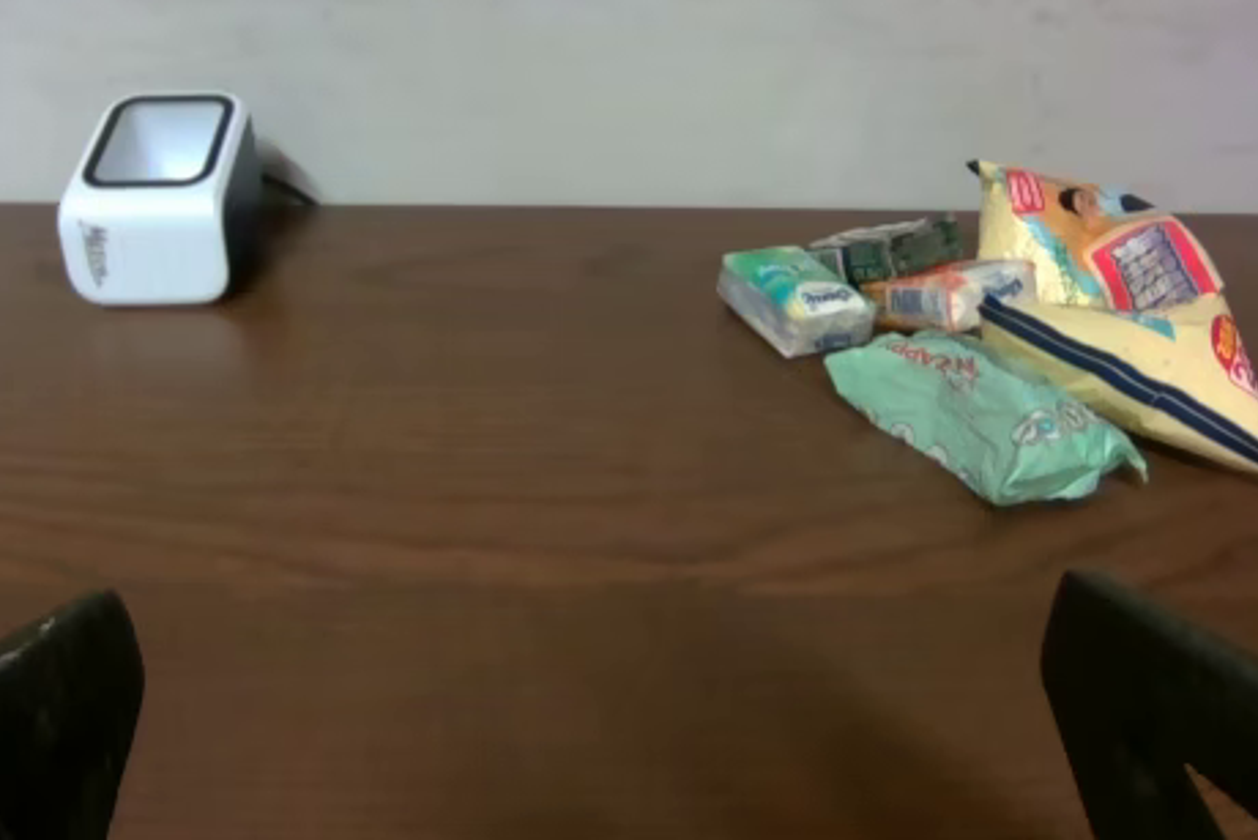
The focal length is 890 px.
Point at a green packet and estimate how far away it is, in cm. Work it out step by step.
Pixel: (977, 411)
Edges: (870, 343), (1092, 489)
Size in the image = √((1092 − 870)² + (489 − 343)²) = 266 px
Actual size ≈ 10.4 cm
Distance from the camera = focal length × actual size / size in the image = 890 × 10.4 / 266 = 34.8 cm
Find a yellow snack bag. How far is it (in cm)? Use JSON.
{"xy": [1152, 365], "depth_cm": 35.3}
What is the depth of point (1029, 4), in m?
0.55
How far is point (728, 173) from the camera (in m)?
0.60
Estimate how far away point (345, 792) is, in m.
0.26
